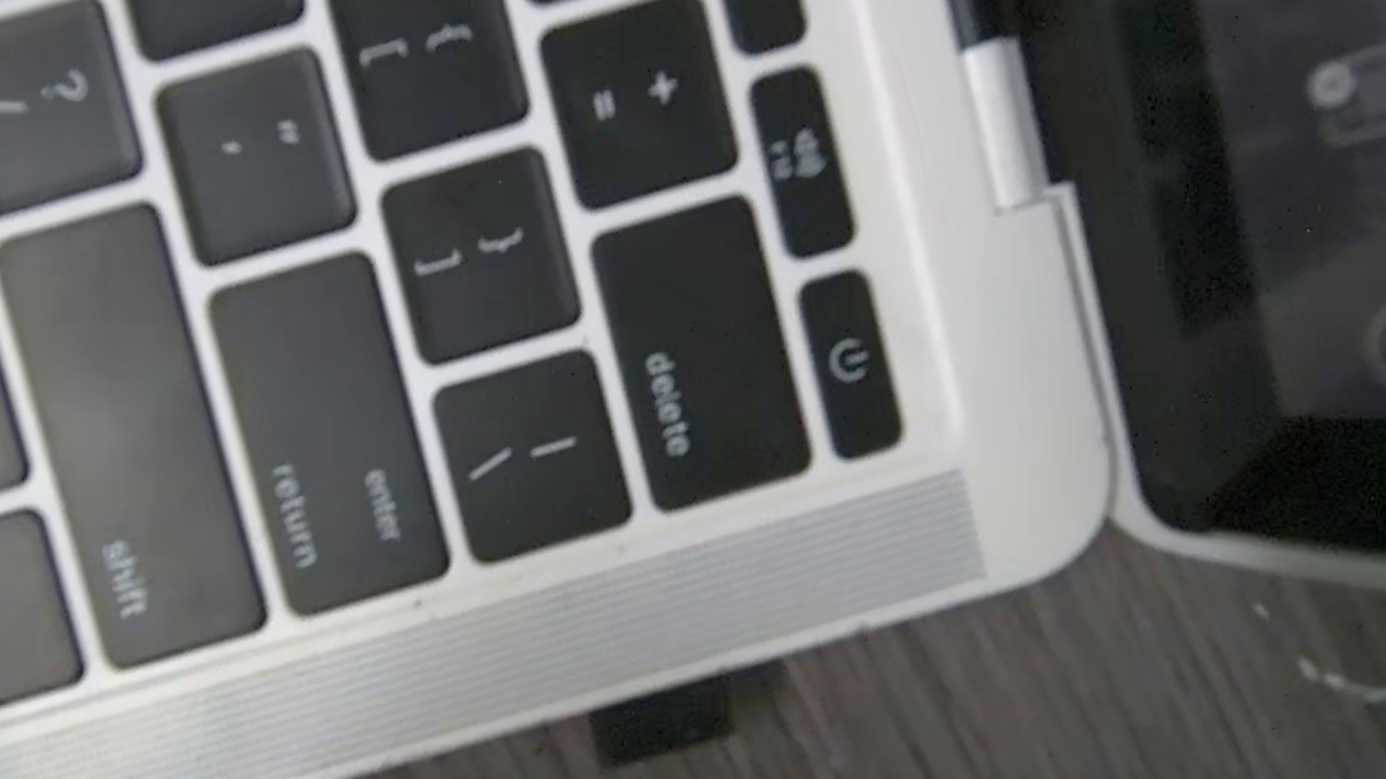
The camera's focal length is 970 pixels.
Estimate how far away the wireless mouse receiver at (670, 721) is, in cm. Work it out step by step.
Real size: about 1.5 cm
Opposite edges: (594, 743), (732, 704)
Size in pixels = sqrt((732 - 594)^2 + (743 - 704)^2) = 143 px
Distance from the camera = focal length * real size / size in pixels = 970 * 1.5 / 143 = 10.2 cm
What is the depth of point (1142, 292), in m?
0.085
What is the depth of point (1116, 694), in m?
0.106
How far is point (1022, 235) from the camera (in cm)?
9.4
